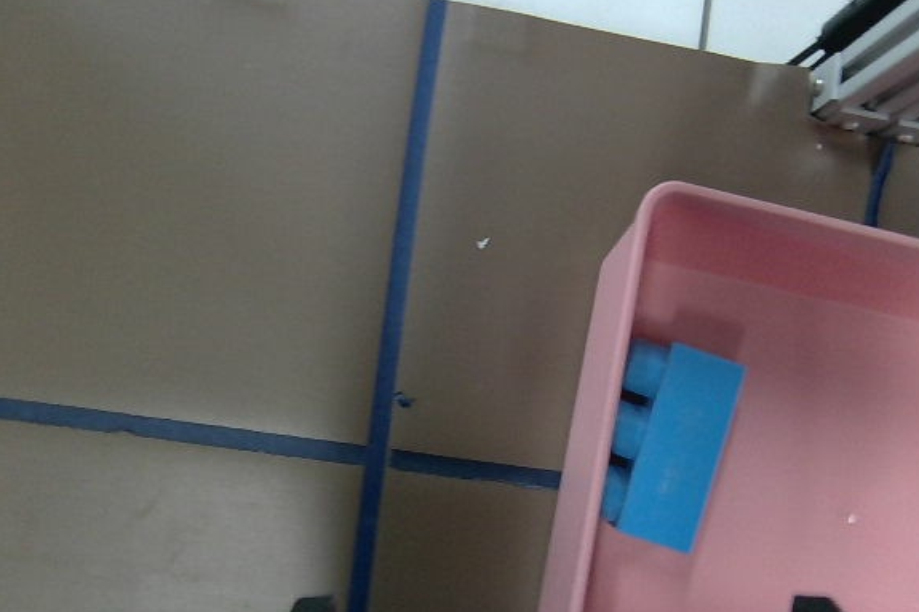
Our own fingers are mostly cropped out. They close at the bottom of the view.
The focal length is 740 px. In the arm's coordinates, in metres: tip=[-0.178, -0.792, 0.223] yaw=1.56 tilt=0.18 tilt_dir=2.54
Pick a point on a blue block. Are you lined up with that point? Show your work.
Blue block: pixel (696, 385)
Where the gripper would land: (492, 472)
Error right in the picture: about 0.095 m
Error up in the picture: about 0.044 m
Picture right, in the arm's axes = (cos(yaw), sin(yaw)) = (cos(1.56), sin(1.56)) = (0.011, 1.000)
Picture up, in the arm's axes = (-sin(yaw), cos(yaw)) = (-1.000, 0.011)
Move = error right * picture right + error up * picture up = 0.095 * (0.011, 1.000) + 0.044 * (-1.000, 0.011) = (-0.043, 0.095) m
Target = tip + move = (-0.178, -0.792) + (-0.043, 0.095) = (-0.221, -0.697) m
Length of the move = sqrt((-0.043)^2 + 0.095^2) = 0.104 m
Lined up (within 0.02 m)? 0.104 >= 0.02, so no
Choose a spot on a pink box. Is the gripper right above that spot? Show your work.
Pink box: pixel (867, 489)
Where the gripper would land: (492, 472)
Error right in the picture: about 0.200 m
Error up in the picture: about -0.014 m
Picture right, in the arm's axes = (cos(yaw), sin(yaw)) = (cos(1.56), sin(1.56)) = (0.011, 1.000)
Picture up, in the arm's axes = (-sin(yaw), cos(yaw)) = (-1.000, 0.011)
Move = error right * picture right + error up * picture up = 0.200 * (0.011, 1.000) + (-0.014) * (-1.000, 0.011) = (0.016, 0.200) m
Target = tip + move = (-0.178, -0.792) + (0.016, 0.200) = (-0.162, -0.592) m
Length of the move = sqrt(0.016^2 + 0.200^2) = 0.201 m
Lined up (within 0.02 m)? 0.201 >= 0.02, so no
